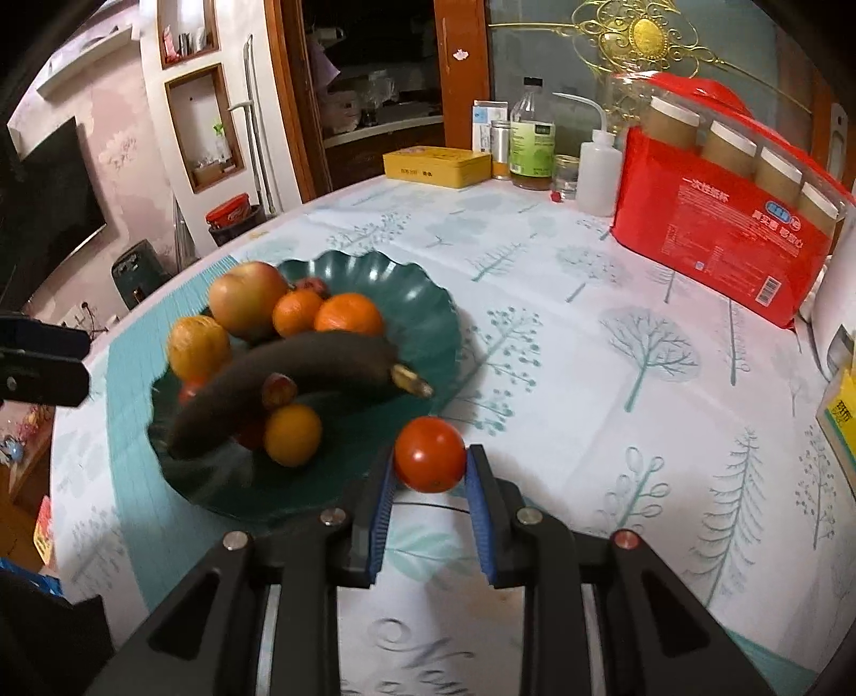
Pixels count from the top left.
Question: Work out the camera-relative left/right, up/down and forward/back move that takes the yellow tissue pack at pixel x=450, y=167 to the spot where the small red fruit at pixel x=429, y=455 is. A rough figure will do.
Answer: 3 centimeters to the left; 35 centimeters down; 34 centimeters back

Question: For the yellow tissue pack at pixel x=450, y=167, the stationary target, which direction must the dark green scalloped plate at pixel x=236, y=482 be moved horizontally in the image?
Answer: right

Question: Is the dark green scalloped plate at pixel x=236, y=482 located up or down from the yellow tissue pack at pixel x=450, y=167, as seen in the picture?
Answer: down

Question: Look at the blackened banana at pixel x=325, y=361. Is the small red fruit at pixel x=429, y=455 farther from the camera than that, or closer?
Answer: closer

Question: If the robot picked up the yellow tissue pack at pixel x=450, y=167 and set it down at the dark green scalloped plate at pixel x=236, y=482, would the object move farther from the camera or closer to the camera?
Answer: closer

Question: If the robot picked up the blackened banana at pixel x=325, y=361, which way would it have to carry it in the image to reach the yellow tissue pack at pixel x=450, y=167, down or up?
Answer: up

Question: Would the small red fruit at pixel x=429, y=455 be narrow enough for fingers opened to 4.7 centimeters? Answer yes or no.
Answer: yes

